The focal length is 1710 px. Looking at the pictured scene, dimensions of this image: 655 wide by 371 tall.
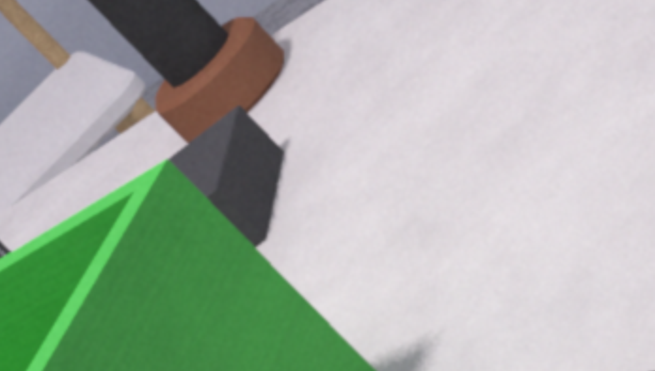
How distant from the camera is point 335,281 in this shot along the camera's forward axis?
734 mm

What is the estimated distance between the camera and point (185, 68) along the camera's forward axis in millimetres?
1011

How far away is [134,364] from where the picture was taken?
54.1 centimetres

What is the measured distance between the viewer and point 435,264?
678 mm

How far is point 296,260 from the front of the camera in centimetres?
78.3

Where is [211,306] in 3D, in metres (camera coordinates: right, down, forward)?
(-0.039, 0.041, 0.576)

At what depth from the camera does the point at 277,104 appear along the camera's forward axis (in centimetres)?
98.1

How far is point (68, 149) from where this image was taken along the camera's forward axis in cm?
199.7

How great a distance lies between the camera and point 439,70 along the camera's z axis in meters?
0.83

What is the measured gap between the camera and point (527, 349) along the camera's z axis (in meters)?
0.58
